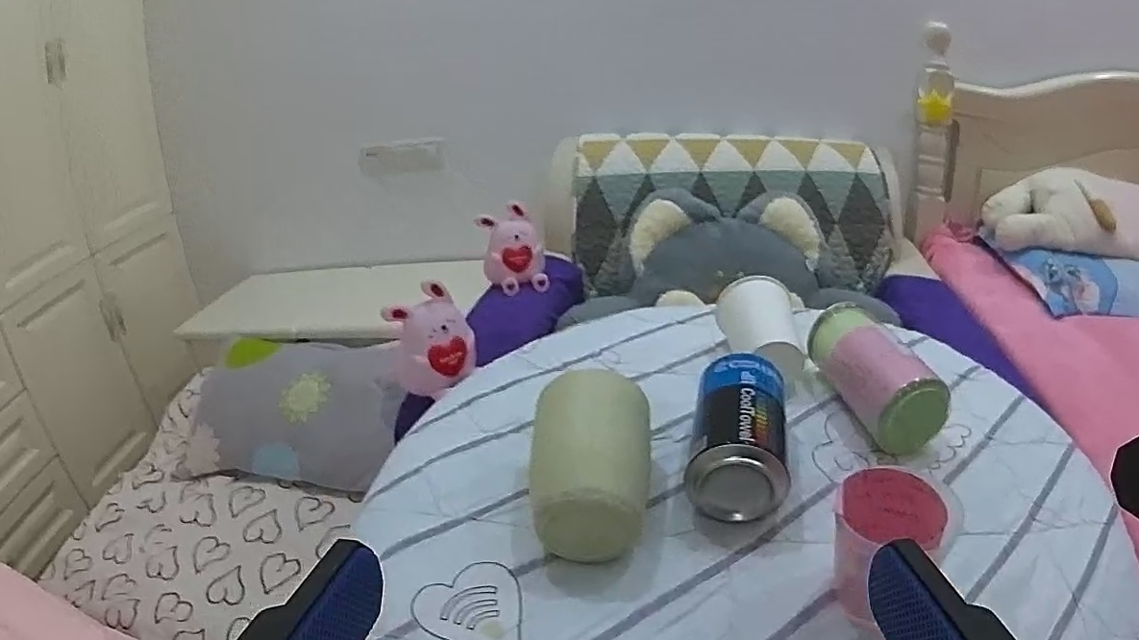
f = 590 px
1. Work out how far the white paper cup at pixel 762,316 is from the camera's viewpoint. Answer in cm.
48.4 cm
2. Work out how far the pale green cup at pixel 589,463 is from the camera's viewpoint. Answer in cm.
32.6 cm
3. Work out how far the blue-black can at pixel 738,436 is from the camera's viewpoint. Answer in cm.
34.0 cm
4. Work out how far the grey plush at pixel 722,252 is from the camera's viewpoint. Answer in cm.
103.7 cm
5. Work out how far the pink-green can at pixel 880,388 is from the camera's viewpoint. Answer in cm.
38.8 cm
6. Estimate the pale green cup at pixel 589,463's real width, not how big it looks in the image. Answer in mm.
72 mm
